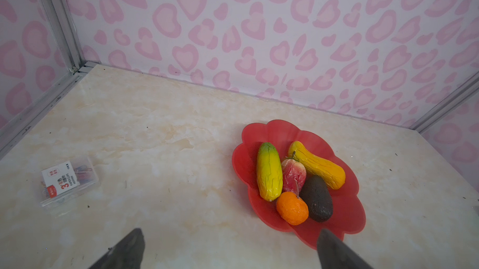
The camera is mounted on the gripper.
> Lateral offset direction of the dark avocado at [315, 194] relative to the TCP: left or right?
Right
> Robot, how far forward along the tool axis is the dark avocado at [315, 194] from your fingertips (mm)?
170 millimeters
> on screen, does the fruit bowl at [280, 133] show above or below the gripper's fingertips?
Above
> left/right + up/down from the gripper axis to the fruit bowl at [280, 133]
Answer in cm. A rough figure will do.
Right 12 centimeters, then down 9 centimeters
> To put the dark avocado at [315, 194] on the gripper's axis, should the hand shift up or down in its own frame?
Down
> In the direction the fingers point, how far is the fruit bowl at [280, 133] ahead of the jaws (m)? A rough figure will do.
0.31 meters
